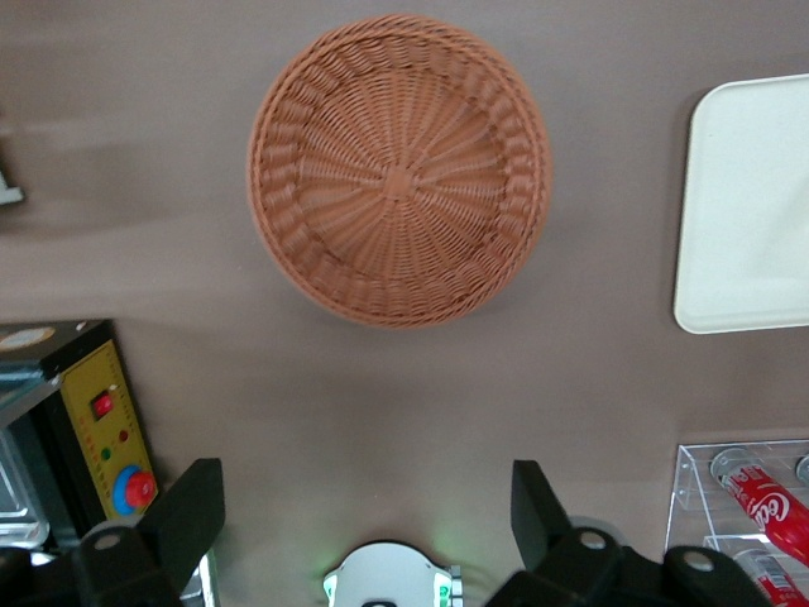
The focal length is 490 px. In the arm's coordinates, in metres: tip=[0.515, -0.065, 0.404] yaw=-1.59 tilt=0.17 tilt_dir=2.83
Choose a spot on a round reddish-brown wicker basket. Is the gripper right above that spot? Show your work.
Round reddish-brown wicker basket: at (400, 152)
Going straight down, the gripper lands at: (412, 242)
Error right in the image ≈ -0.013 m
Error up in the image ≈ 0.094 m
Image right, in the arm's axes = (cos(yaw), sin(yaw)) = (cos(-1.59), sin(-1.59)) = (-0.019, -1.000)
Image up, in the arm's axes = (-sin(yaw), cos(yaw)) = (1.000, -0.019)
Move = error right × image right + error up × image up = -0.013 × (-0.019, -1.000) + 0.094 × (1.000, -0.019) = (0.094, 0.011) m
Goal = tip + move = (0.515, -0.065) + (0.094, 0.011) = (0.609, -0.054) m
Length of the move = √(0.094² + 0.011²) = 0.095 m
Lined up (within 0.02 m)? 0.095 ≥ 0.02, so no
